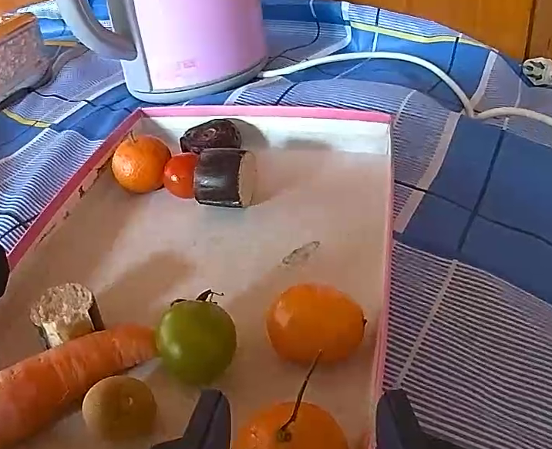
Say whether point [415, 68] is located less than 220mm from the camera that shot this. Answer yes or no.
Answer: No.
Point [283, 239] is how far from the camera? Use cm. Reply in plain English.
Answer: Relative to the camera, point [283, 239] sits at a depth of 26cm.
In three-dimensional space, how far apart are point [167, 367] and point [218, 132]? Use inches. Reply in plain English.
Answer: The real-world distance between point [167, 367] and point [218, 132] is approximately 7in.
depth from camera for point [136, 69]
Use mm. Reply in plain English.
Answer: From where the picture was taken, point [136, 69] is about 395mm away.
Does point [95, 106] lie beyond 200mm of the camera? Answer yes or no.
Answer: Yes.
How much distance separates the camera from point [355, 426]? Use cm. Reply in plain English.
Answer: The depth of point [355, 426] is 17cm.
